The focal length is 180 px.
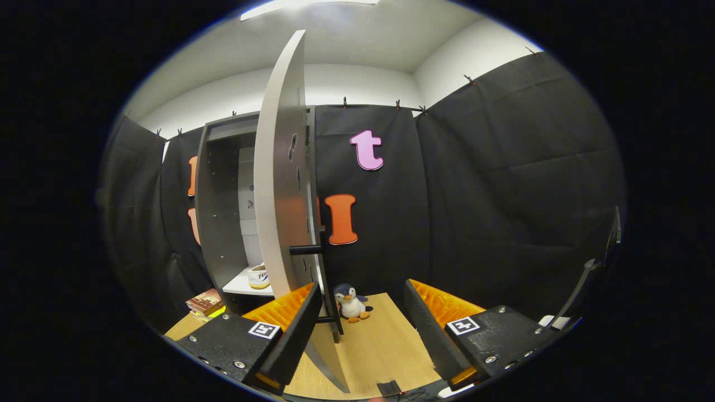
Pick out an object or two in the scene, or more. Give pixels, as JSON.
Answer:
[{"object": "cabinet door", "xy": [279, 184]}]

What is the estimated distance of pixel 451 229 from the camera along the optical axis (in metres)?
0.982

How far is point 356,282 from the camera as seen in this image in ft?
3.476

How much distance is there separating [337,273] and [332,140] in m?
0.931

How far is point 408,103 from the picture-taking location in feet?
5.216

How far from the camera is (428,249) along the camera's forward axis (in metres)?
1.120

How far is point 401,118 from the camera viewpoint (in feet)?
3.650

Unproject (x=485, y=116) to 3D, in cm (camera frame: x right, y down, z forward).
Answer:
(61.5, -52.1, 64.3)

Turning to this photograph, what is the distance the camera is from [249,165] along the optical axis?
678mm

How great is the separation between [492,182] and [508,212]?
18.0 cm

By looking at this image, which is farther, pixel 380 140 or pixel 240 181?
pixel 380 140

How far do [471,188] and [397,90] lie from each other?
1566mm

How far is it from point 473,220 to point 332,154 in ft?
2.972

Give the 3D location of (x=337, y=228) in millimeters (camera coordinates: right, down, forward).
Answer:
(-144, 135, 1045)

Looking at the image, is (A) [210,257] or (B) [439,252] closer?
(A) [210,257]

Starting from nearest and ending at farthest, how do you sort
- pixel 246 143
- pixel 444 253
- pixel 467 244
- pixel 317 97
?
pixel 246 143
pixel 467 244
pixel 444 253
pixel 317 97

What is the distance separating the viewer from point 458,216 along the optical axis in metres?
0.932

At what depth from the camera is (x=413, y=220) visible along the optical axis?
1.108 m
